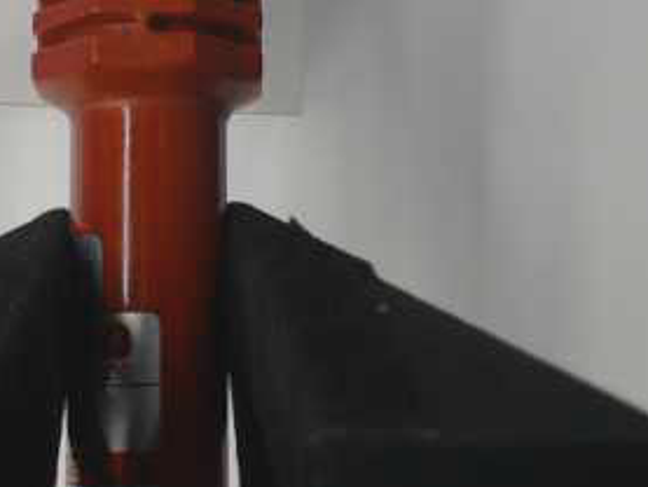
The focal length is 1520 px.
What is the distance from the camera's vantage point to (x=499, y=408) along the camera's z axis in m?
0.090

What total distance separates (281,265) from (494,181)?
0.380 ft

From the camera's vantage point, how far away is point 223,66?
0.488 ft

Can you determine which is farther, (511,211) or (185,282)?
(511,211)

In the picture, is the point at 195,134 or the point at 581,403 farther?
the point at 195,134

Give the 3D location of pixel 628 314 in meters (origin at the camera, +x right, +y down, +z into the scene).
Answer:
(0.047, 0.011, 0.245)

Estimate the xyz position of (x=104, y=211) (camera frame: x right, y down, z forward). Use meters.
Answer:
(-0.021, -0.003, 0.147)

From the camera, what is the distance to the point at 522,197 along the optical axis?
0.240 meters

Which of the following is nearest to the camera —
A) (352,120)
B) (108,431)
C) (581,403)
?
(581,403)

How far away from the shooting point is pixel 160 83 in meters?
0.146

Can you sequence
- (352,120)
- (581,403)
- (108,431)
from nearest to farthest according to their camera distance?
(581,403), (108,431), (352,120)

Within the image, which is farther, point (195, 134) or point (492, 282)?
point (492, 282)

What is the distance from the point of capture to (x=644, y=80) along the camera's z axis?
241mm

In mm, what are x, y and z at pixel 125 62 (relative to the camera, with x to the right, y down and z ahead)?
(-19, -17, 144)

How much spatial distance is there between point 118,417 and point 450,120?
106 millimetres

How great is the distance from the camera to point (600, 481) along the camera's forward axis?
0.080m

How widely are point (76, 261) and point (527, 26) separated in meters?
0.111

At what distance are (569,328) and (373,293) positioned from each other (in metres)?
0.131

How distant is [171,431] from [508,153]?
108mm

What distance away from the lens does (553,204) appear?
0.789ft

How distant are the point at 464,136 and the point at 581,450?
0.158 metres

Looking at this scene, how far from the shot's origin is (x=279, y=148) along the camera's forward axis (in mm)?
232

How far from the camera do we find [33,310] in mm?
119
